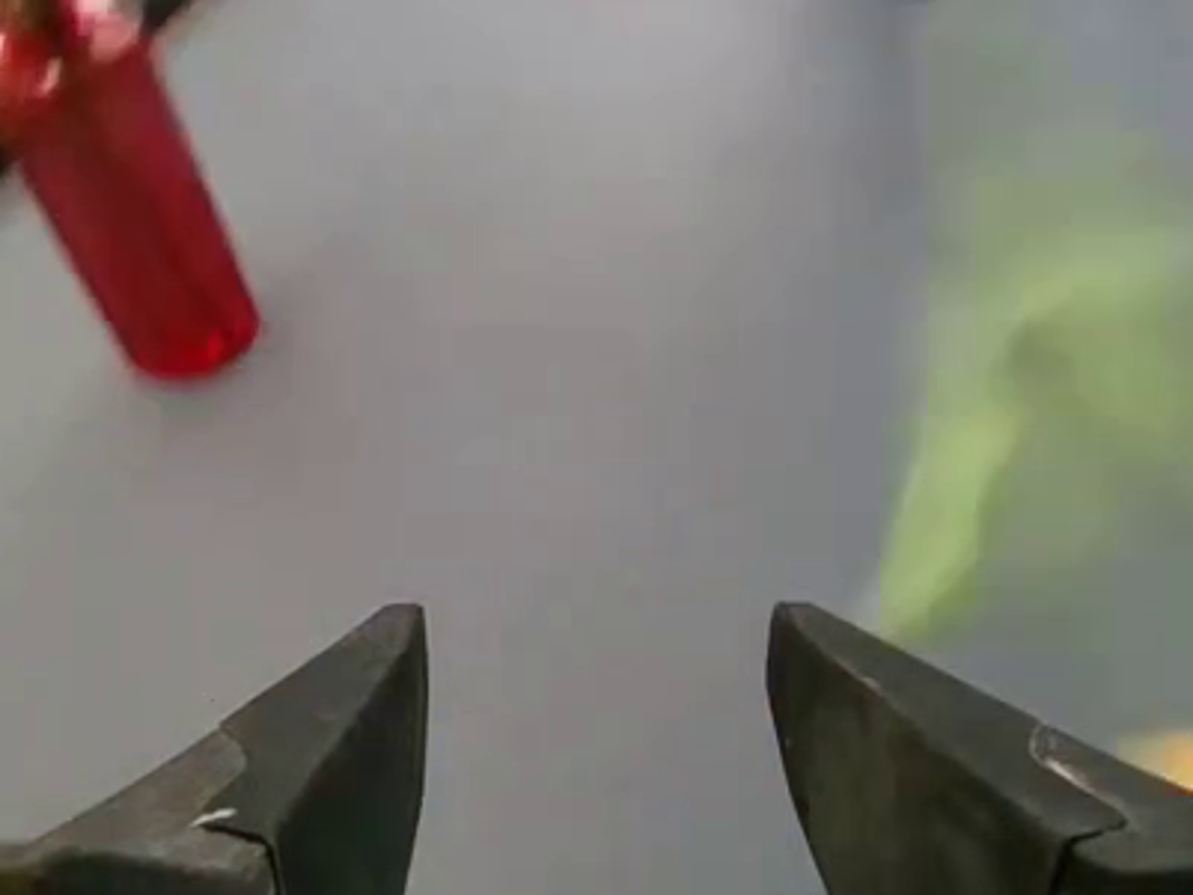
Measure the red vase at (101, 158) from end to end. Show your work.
Real size ≈ 12.3 cm
Opposite edges: (40, 15), (194, 376)
Apparent size = √((194 − 40)² + (376 − 15)²) = 392 px
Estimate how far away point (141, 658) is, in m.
0.277
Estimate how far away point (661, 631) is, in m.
0.266
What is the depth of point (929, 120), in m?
0.402
